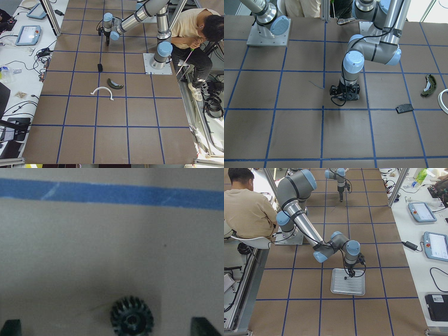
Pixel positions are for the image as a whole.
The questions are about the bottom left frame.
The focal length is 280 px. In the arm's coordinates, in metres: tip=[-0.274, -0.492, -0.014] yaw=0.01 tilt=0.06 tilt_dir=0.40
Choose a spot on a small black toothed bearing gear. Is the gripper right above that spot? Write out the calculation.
Small black toothed bearing gear: pixel (132, 320)
Where the gripper would land: (104, 324)
Error right in the picture: about 0.014 m
Error up in the picture: about 0.007 m
Picture right, in the arm's axes = (cos(yaw), sin(yaw)) = (cos(0.01), sin(0.01)) = (1.000, 0.010)
Picture up, in the arm's axes = (-sin(yaw), cos(yaw)) = (-0.010, 1.000)
Move = error right * picture right + error up * picture up = 0.014 * (1.000, 0.010) + 0.007 * (-0.010, 1.000) = (0.014, 0.007) m
Goal = tip + move = (-0.274, -0.492) + (0.014, 0.007) = (-0.260, -0.485) m
Length of the move = sqrt(0.014^2 + 0.007^2) = 0.016 m
Lined up (within 0.02 m)? 0.016 < 0.02, so yes
